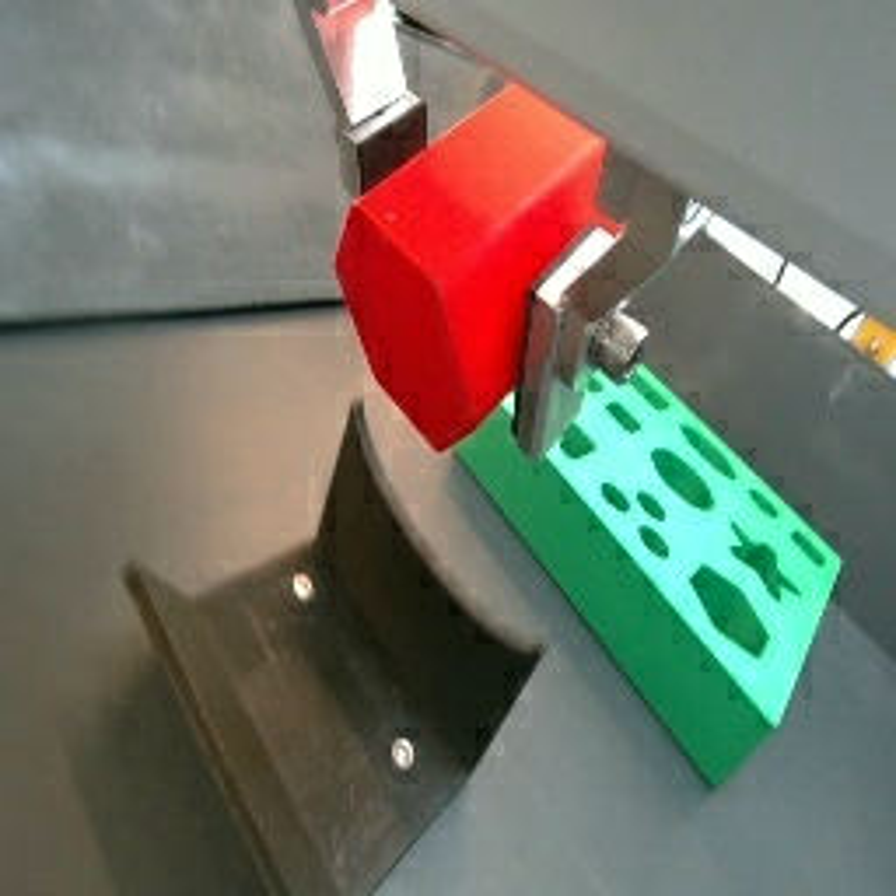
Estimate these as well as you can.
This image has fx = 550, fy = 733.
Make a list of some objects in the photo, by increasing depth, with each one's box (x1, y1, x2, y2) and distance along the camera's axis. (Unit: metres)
- black plastic bracket: [126, 406, 542, 896], 0.242 m
- green block with holes: [458, 368, 840, 784], 0.354 m

